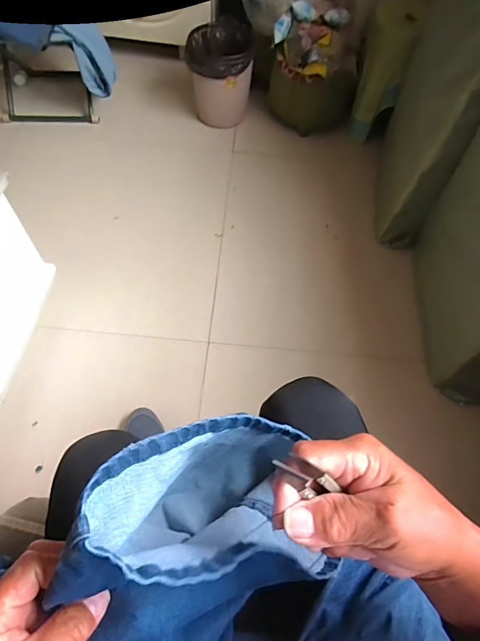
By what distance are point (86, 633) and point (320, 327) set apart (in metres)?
0.96

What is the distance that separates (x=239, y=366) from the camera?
42.89 inches

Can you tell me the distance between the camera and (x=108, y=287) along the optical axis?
118.5 cm

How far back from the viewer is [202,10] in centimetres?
166.6

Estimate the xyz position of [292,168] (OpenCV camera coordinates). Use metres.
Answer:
(0.201, -0.579, 1.535)

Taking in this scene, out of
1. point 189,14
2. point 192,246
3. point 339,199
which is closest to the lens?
point 192,246

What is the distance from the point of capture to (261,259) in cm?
128.1

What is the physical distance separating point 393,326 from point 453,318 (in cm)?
15.4

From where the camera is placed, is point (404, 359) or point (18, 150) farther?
point (18, 150)

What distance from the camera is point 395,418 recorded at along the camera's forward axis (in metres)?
1.09

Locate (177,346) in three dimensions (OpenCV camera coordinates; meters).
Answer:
(-0.171, 0.071, 1.100)

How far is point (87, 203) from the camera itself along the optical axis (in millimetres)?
1361

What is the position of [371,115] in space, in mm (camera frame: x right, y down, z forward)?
(497, -775, 1524)

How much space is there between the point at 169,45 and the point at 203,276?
1.18 metres

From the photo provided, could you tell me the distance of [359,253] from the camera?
126.3 cm

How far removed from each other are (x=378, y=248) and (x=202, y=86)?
3.036ft

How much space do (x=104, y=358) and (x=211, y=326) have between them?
0.984 feet

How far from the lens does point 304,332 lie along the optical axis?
44.96 inches

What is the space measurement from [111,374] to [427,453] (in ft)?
2.83

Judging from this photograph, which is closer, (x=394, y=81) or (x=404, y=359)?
(x=404, y=359)

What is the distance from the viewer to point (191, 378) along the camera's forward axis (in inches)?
41.84

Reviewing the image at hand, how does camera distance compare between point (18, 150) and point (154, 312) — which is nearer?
point (154, 312)

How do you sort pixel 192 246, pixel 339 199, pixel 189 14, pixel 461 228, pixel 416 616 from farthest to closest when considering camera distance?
pixel 189 14 > pixel 339 199 > pixel 192 246 > pixel 461 228 > pixel 416 616
